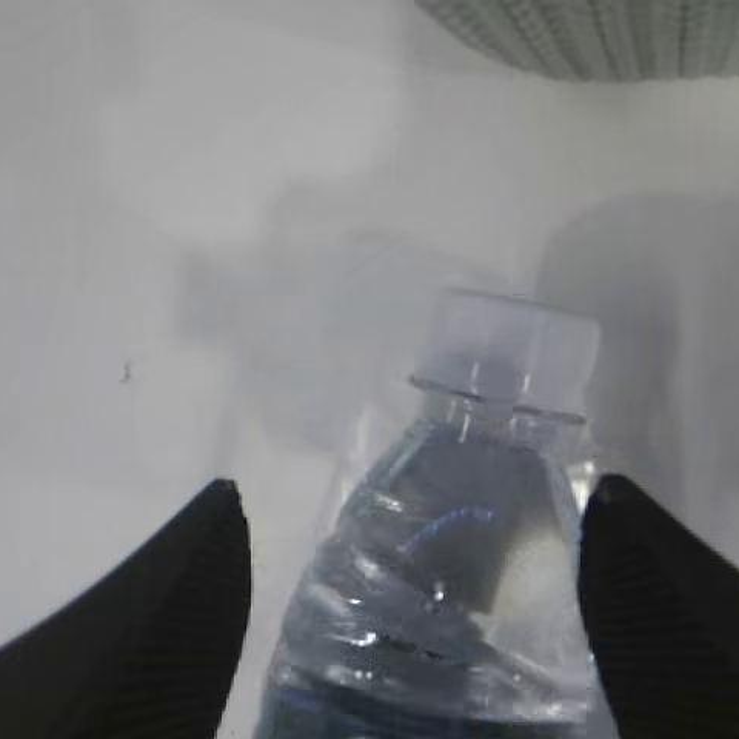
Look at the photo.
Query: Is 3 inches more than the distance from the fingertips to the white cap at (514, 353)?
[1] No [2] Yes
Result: 2
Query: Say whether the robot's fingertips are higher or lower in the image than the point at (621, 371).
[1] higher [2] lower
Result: 2
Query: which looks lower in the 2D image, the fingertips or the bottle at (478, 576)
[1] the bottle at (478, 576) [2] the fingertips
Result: 1
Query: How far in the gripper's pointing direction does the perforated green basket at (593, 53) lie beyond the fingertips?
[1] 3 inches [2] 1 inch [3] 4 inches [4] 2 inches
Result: 4
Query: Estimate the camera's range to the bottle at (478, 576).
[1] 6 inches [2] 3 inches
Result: 1
